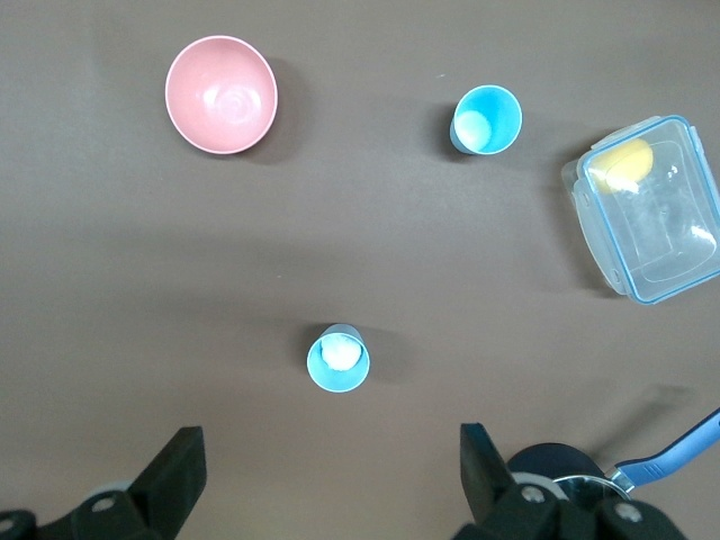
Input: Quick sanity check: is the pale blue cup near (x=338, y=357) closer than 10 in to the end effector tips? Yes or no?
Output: no
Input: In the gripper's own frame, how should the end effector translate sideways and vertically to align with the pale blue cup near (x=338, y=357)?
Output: left: 0.7 in and down: 4.0 in
